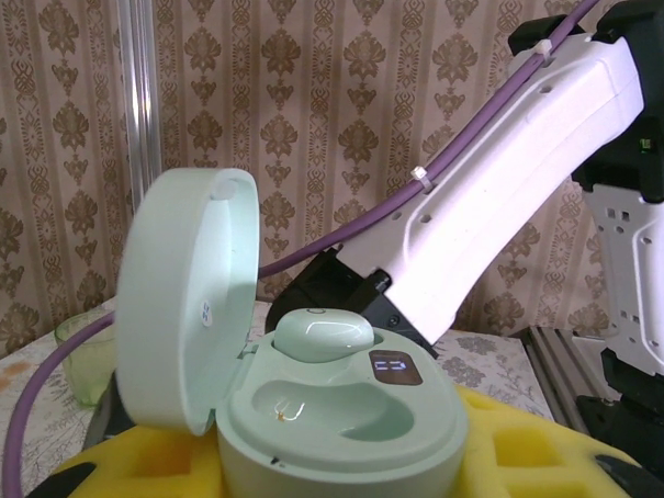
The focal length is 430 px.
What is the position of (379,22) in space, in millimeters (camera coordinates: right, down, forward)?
(74, -356, 673)

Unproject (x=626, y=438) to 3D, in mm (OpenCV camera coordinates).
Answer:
(299, 192, 424)

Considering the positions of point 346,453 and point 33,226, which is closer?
point 346,453

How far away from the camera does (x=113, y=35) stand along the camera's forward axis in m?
0.72

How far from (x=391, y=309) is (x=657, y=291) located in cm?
25.4

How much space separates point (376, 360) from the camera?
0.08m

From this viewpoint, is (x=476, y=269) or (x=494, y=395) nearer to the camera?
(x=476, y=269)

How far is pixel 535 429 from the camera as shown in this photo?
0.07 m

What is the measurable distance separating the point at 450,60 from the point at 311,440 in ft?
2.34

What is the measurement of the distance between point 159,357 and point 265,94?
74.7 centimetres

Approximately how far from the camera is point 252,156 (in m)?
0.77

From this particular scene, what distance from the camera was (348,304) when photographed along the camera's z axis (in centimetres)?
19.8

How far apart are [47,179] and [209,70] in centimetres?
31.6

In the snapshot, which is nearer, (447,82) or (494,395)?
(494,395)

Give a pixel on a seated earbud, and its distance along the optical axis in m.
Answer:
(321, 334), 0.083 m

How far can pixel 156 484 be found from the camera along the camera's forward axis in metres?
0.06

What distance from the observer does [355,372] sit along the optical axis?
0.07 metres

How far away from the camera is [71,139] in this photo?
0.66 meters
